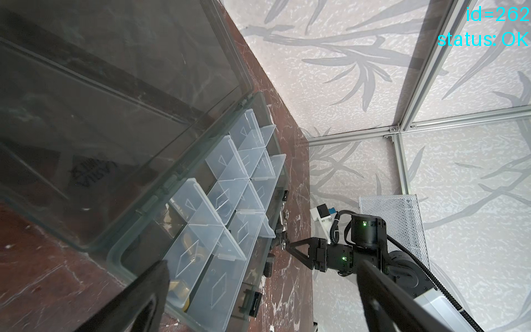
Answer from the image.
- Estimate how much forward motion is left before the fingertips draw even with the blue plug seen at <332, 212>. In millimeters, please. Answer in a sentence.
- The blue plug seen at <332, 212> is 319 mm ahead.
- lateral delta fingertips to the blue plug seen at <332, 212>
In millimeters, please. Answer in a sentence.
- I'd say 181 mm to the right.
